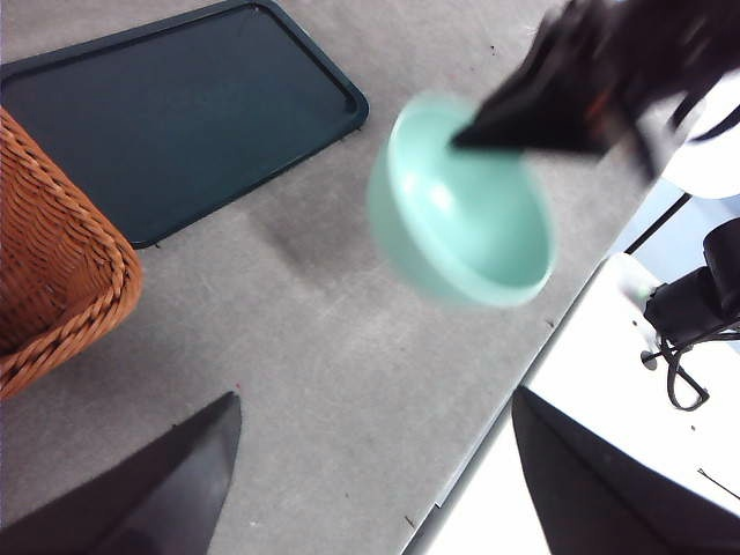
hand move to the tray at (175, 105) - 15.8 cm to the left; 5.3 cm up; 32.3 cm forward
gripper advance to level with the bowl at (463, 202) - 25.4 cm
the basket at (47, 253) depth estimate - 29.8 cm
required lateral move for the basket at (47, 253) - Left
